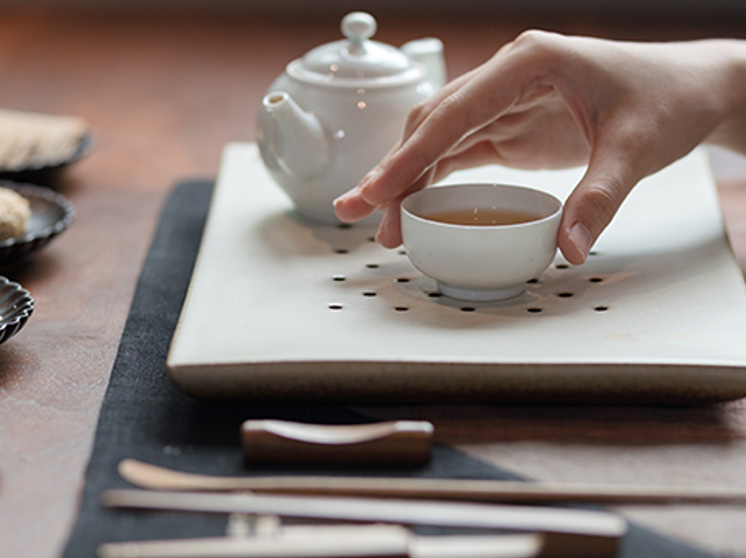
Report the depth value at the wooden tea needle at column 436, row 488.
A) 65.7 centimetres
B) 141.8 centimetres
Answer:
A
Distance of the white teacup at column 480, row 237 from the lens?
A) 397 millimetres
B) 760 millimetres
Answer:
B
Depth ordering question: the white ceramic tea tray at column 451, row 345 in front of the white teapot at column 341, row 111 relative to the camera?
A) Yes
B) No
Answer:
A
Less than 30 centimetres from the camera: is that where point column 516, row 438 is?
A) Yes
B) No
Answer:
B
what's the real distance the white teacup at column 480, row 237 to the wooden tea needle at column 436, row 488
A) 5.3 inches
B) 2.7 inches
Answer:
A
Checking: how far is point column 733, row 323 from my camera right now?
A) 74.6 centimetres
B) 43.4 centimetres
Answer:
A
